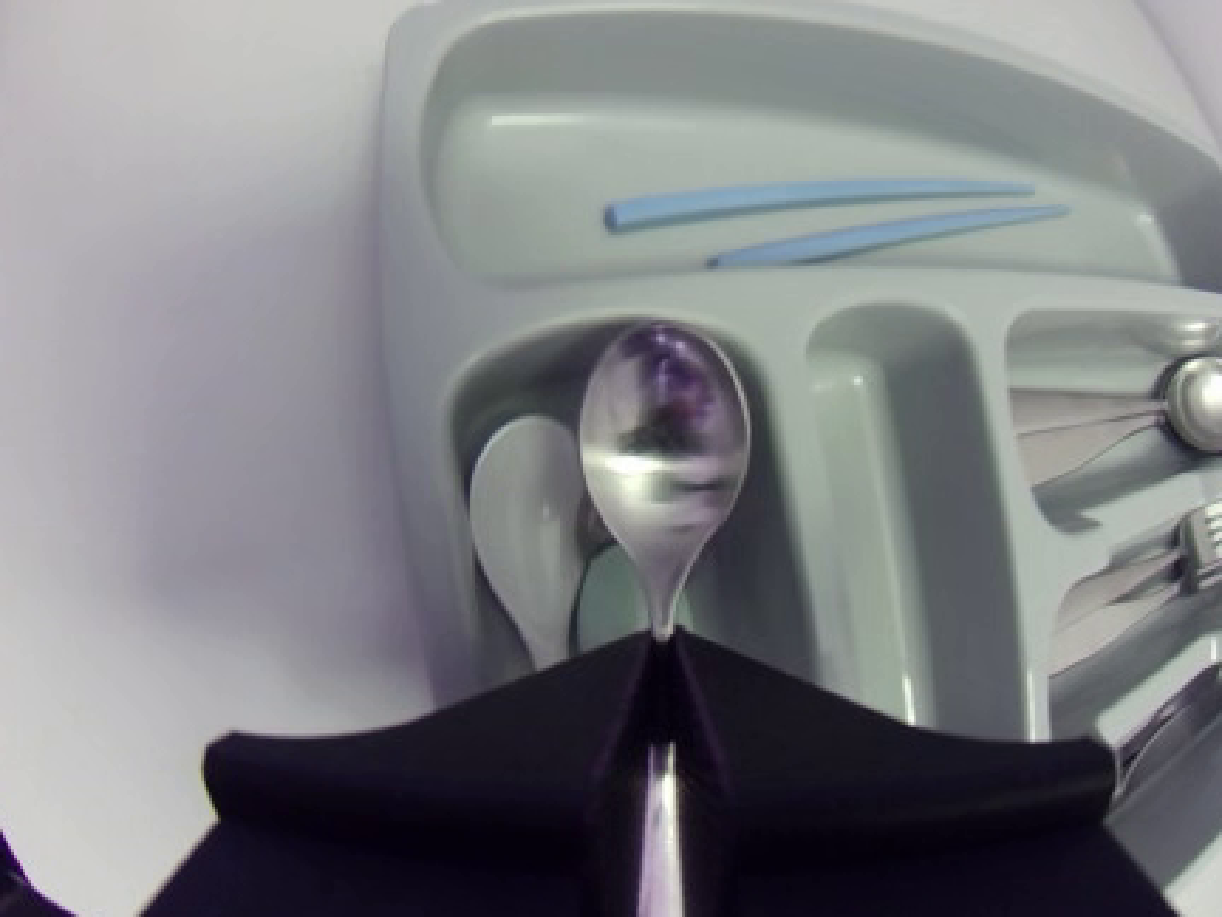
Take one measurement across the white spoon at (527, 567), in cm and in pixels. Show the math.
True size ~ 4.7 cm
Endpoints: (527, 417), (527, 652)
Apparent size = 652 - 417 = 235 px
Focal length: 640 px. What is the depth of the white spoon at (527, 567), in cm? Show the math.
Distance from the camera = focal length * true size / apparent size = 640 * 4.7 / 235 = 12.8 cm
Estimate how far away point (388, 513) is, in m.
0.129
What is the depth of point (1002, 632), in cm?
12.6
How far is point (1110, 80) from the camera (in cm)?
27.1
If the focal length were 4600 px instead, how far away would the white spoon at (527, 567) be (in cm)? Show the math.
Distance from the camera = focal length * true size / apparent size = 4600 * 4.7 / 235 = 92.0 cm
